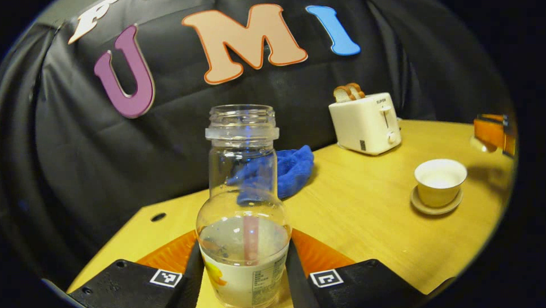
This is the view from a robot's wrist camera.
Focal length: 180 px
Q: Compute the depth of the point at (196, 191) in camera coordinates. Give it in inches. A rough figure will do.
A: 21 in.
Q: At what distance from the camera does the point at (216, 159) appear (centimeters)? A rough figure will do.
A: Roughly 9 cm.
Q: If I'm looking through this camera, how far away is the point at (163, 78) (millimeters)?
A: Roughly 418 mm.
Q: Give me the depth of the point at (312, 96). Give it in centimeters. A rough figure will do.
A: Roughly 55 cm.
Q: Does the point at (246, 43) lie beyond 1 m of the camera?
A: No
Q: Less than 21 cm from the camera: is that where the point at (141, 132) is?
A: No
